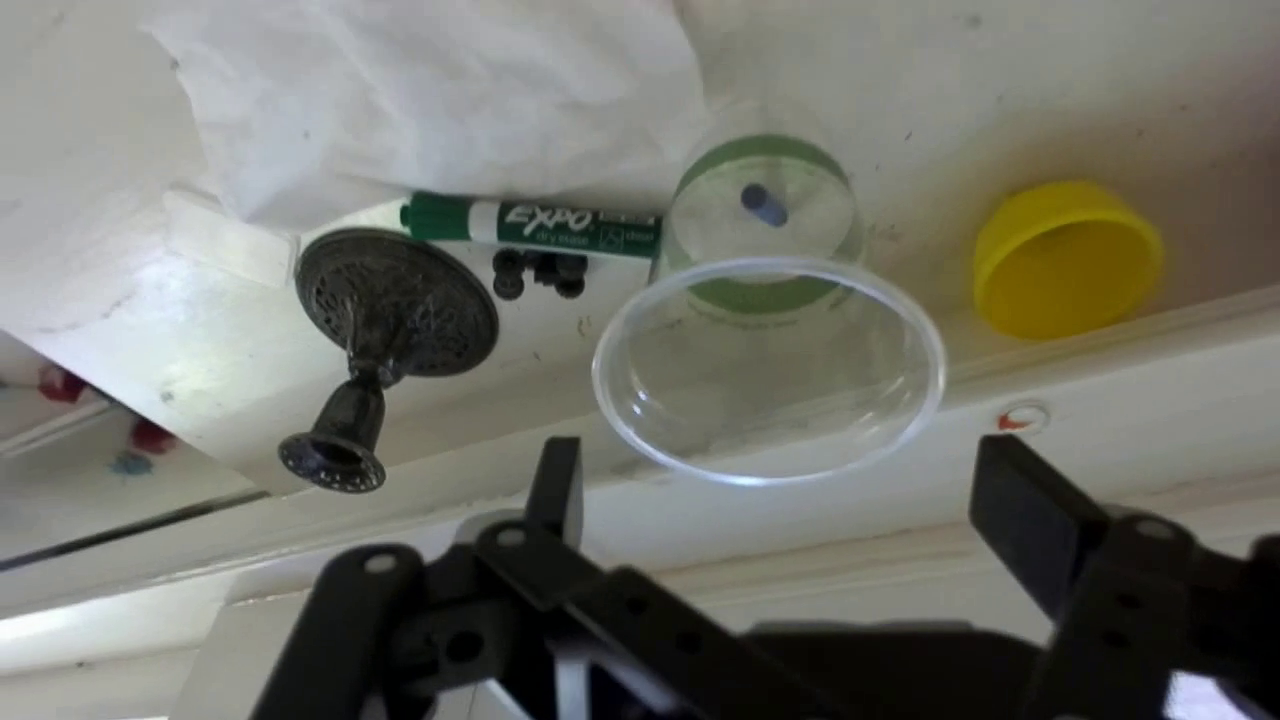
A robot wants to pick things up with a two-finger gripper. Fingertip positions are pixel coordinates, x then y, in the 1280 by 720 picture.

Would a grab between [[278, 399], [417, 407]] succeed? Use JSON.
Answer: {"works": true}

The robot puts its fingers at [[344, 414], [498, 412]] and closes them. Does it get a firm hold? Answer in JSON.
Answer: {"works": false, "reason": "finger_hits_object"}

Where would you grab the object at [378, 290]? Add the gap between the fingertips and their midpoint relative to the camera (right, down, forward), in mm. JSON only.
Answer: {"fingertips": [[274, 390], [424, 435]], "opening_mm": 66, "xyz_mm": [-130, 21, 326]}

